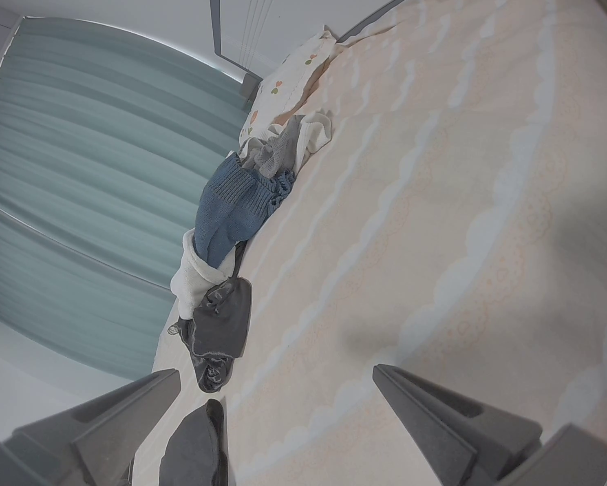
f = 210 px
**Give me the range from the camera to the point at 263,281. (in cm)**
27.1 centimetres.

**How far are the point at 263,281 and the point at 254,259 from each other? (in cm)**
7.3 centimetres.

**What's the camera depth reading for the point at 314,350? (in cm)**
14.7 centimetres.

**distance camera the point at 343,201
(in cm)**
20.4 centimetres.

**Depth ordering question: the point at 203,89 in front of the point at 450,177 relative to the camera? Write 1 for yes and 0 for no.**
0

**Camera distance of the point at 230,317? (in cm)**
26.5 centimetres.

